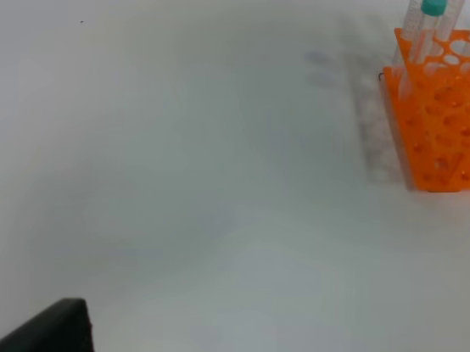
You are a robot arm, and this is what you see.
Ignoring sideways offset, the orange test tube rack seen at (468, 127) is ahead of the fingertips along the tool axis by 0.316 m.
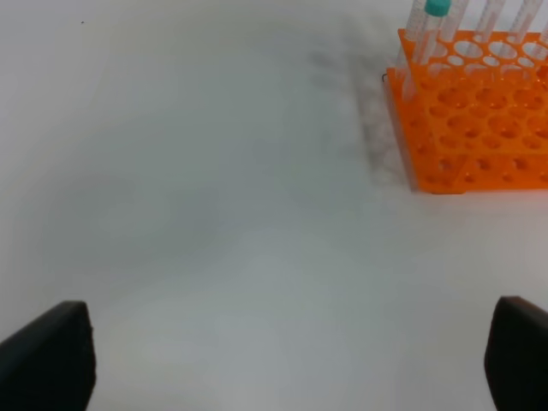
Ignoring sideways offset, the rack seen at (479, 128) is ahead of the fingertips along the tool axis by 0.312 m.
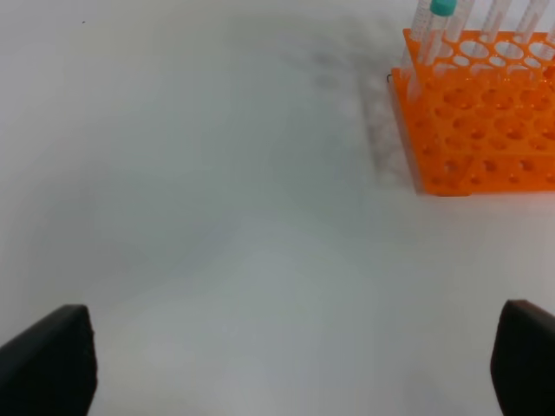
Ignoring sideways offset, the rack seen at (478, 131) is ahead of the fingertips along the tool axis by 0.322 m.
